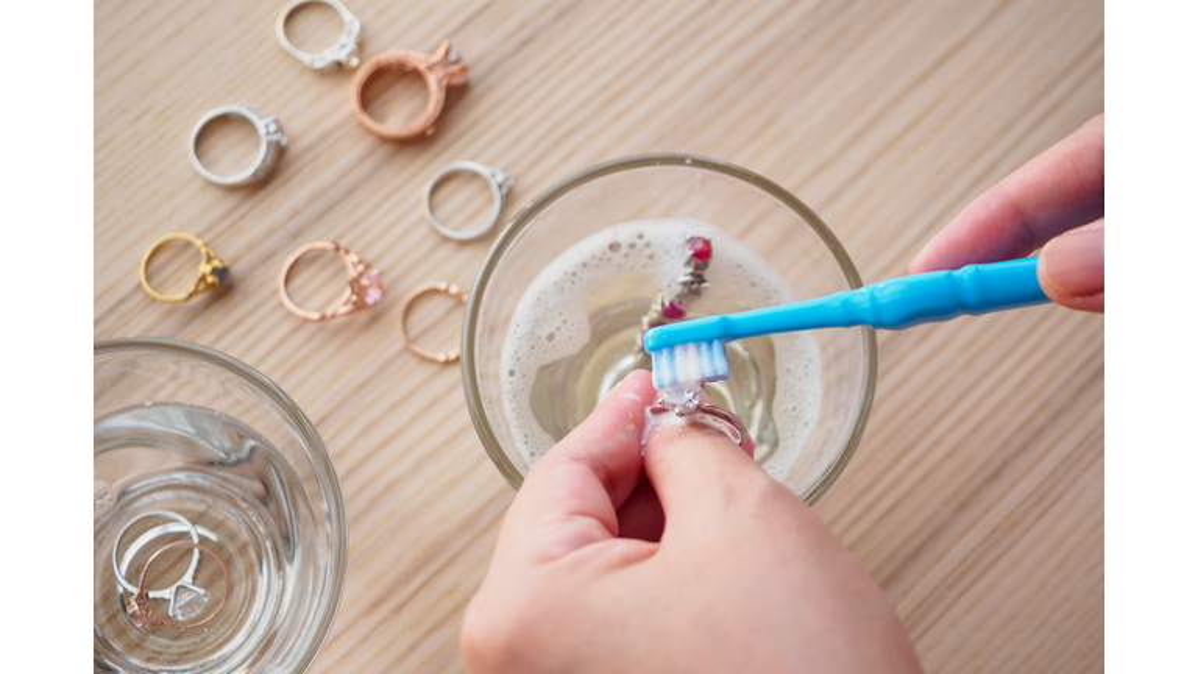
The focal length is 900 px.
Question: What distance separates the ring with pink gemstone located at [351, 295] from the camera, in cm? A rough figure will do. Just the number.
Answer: 24

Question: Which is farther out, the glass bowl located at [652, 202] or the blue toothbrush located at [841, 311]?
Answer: glass bowl

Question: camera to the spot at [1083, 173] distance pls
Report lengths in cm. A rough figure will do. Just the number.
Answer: 22

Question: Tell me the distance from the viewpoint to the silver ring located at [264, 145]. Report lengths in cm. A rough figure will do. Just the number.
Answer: 25

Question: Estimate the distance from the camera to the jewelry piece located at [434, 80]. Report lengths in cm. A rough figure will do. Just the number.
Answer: 25

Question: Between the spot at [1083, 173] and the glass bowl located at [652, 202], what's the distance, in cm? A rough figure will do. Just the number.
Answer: 10

